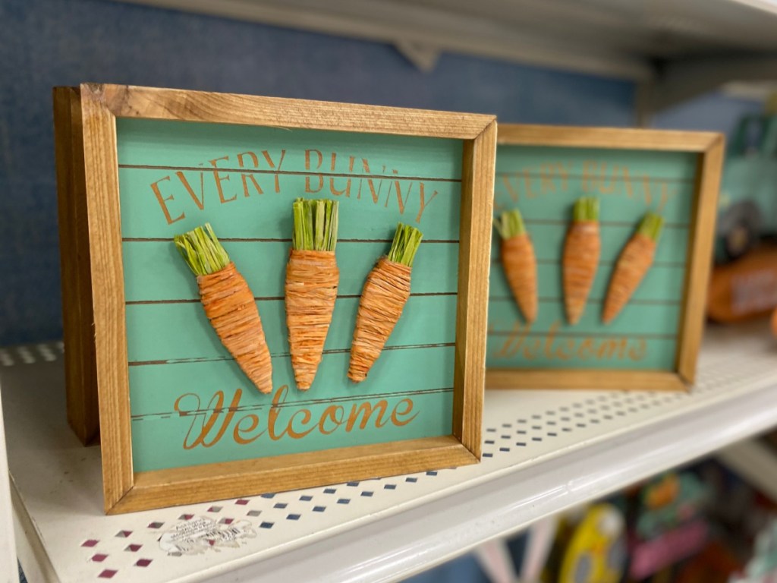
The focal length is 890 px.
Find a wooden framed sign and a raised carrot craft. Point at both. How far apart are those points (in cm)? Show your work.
Wooden framed sign: pixel (256, 225), depth ≈ 45.1 cm
Raised carrot craft: pixel (311, 285), depth ≈ 45.7 cm
Difference across the image ≈ 4.1 cm
Depth difference = 45.7 − 45.1 = 0.6 cm
Distance = √(difference across the image² + depth difference²) = √(4.1² + 0.6²) = 4.1 cm
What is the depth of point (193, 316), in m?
0.446
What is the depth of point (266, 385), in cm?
46.0
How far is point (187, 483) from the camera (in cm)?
44.3
